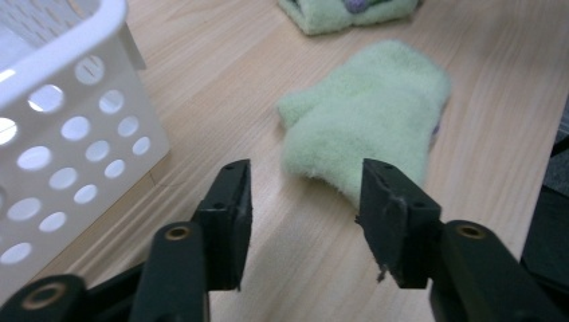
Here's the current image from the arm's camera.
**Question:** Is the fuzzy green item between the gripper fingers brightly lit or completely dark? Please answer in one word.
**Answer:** Bright

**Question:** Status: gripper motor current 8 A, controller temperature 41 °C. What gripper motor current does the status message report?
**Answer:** The status message reports a gripper motor current of 8 A.

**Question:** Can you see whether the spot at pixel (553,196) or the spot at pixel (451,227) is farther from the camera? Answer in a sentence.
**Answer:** The spot at pixel (553,196) is the more distant one.

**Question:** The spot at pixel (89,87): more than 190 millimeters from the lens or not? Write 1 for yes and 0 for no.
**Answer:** 0

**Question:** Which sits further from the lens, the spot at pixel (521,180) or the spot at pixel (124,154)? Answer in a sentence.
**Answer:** My answer is the spot at pixel (521,180).

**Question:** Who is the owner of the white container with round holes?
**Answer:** The photo does not show who owns the container, so this cannot be determined.

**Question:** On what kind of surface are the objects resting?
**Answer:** The objects are resting on a light-coloured surface with a wood-grain appearance.

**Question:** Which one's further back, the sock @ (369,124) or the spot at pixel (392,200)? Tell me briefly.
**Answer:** The sock @ (369,124).

